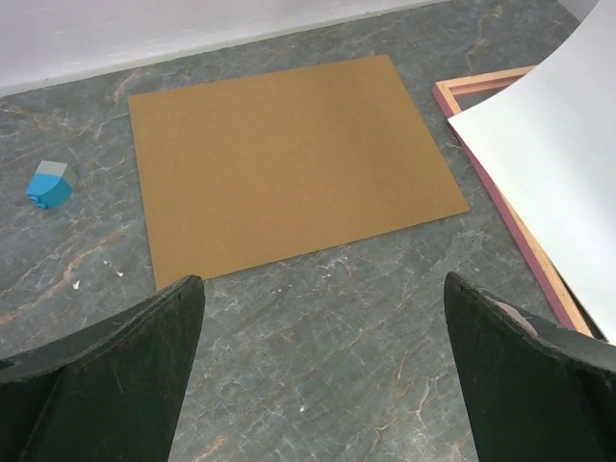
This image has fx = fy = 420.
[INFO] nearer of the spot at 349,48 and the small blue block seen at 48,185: The small blue block seen at 48,185.
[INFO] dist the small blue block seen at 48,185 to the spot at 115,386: 20 inches.
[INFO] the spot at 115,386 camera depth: 3 inches.
